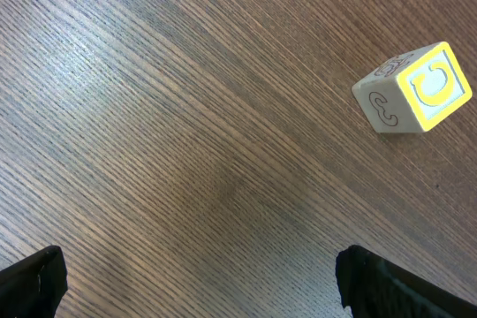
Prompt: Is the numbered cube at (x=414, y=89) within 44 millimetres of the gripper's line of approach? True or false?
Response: False

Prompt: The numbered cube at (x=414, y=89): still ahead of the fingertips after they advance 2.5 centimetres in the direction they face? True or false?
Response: True

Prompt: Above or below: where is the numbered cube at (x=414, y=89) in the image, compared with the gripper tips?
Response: Above

